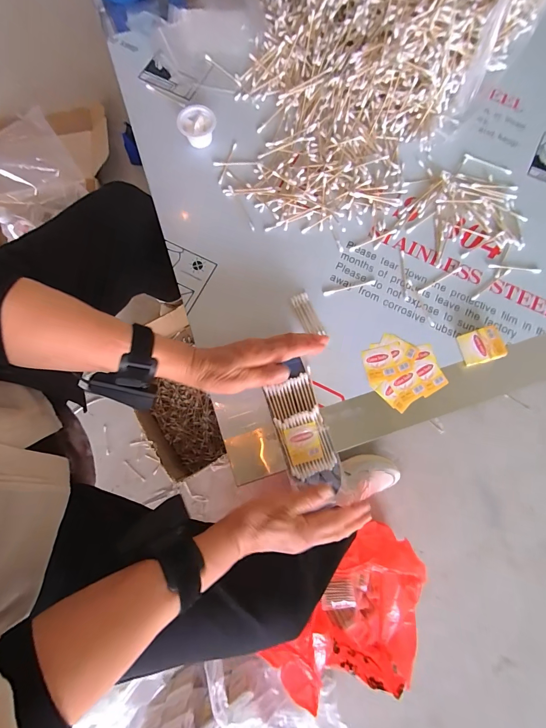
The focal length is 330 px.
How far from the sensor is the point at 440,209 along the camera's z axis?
470 mm

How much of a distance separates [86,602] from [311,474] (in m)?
0.242

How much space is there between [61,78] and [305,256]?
153.4 centimetres

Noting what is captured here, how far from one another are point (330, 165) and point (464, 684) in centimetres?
110.4

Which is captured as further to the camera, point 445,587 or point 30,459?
point 445,587

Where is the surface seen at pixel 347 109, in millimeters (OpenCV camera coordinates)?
(112, -379, 488)

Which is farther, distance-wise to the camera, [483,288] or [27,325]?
[483,288]

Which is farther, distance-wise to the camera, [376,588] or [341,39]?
[376,588]

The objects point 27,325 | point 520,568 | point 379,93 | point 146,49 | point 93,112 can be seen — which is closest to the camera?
point 27,325

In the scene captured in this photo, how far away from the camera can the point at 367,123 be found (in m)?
0.486

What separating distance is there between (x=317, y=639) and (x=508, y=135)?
922mm

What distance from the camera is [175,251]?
0.455 metres

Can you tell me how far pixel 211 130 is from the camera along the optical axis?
470 mm

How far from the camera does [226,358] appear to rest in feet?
1.144

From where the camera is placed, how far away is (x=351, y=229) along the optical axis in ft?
1.521

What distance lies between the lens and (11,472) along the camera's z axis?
0.902 ft

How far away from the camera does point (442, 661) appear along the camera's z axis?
0.743m

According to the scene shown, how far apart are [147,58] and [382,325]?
1.825 ft

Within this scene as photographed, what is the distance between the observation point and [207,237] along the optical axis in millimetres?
462

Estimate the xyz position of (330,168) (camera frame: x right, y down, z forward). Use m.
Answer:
(0.082, -0.281, 0.471)

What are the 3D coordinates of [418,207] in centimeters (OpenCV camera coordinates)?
(21.0, -22.5, 47.2)

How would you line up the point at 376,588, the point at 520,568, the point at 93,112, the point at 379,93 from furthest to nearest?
the point at 93,112 → the point at 520,568 → the point at 376,588 → the point at 379,93

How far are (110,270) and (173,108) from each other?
0.895ft
